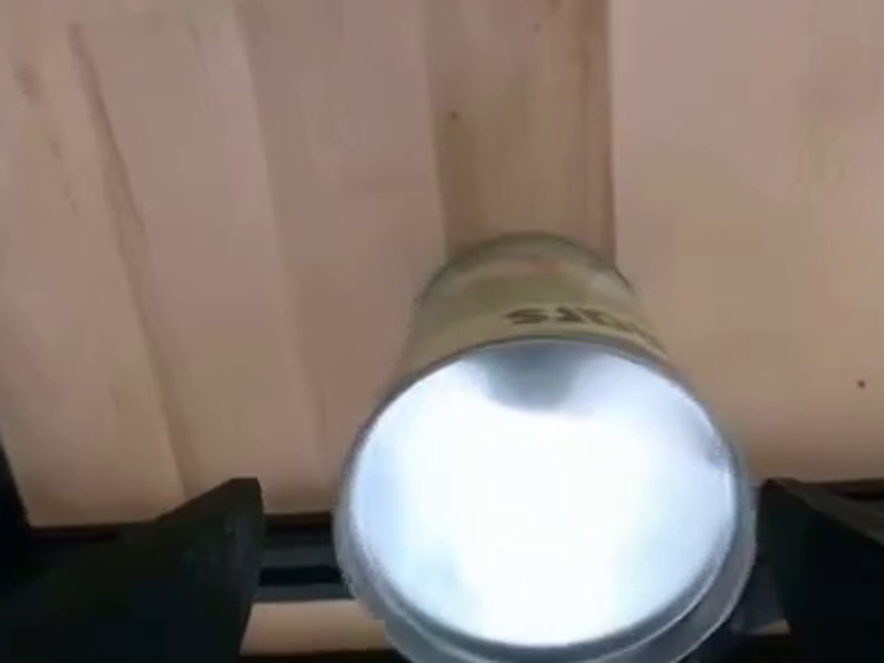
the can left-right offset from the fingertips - 0.005 m right
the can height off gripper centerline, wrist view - 0.010 m down
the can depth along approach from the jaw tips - 0.013 m
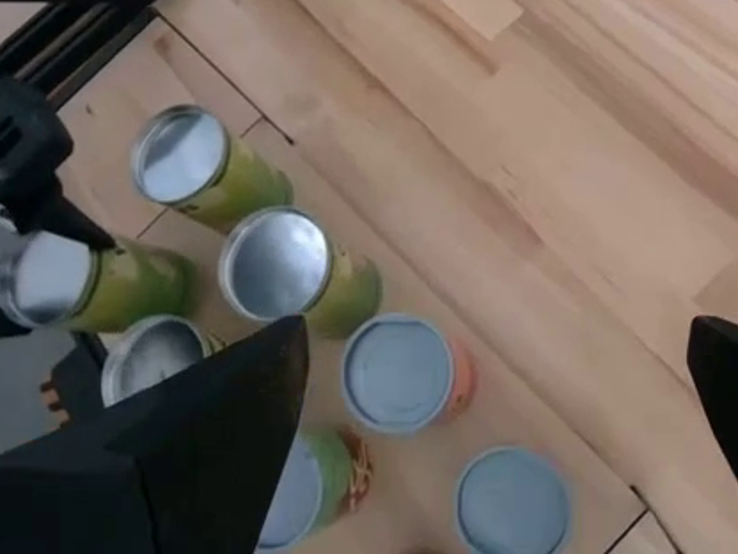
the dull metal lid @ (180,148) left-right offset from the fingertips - 0.188 m left
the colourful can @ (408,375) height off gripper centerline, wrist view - 0.126 m down
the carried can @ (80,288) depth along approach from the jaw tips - 0.216 m
